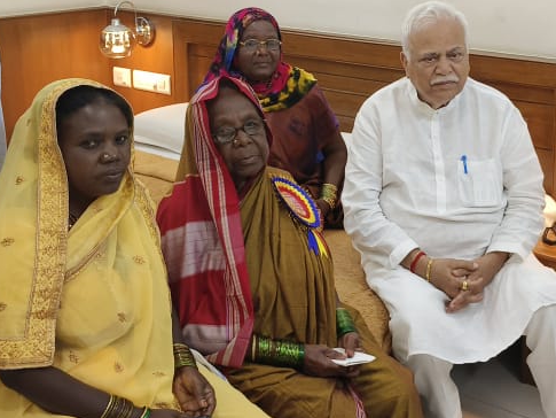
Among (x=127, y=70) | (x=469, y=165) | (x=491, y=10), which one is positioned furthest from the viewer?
(x=127, y=70)

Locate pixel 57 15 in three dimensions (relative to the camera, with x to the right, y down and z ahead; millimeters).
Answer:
(-1011, -902, 4644)

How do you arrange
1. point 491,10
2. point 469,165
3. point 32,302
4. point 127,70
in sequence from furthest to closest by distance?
1. point 127,70
2. point 491,10
3. point 469,165
4. point 32,302

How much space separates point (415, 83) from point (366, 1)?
114 cm

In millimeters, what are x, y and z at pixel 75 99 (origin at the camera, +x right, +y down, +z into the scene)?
(-389, -216, 1957)

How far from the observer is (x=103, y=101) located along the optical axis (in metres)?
1.97

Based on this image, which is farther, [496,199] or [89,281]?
[496,199]

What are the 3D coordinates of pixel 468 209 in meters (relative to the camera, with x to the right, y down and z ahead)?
(0.54, 0.00, 2.76)

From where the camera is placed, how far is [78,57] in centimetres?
480

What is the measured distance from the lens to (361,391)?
2.32 meters

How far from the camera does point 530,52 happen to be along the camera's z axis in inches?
132

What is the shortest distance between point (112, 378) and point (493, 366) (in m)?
1.76

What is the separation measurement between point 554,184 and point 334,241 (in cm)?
82

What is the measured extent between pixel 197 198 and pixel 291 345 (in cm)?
41

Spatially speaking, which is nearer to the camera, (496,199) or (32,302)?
(32,302)

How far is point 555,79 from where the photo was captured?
320cm

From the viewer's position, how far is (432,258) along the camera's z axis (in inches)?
108

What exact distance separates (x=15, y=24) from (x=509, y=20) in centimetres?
227

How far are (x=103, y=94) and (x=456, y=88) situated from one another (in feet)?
3.69

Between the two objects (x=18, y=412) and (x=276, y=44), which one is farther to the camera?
(x=276, y=44)

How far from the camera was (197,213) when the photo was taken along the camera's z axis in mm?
2306

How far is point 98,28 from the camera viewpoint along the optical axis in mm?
4855

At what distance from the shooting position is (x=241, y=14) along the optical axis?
3.09 m
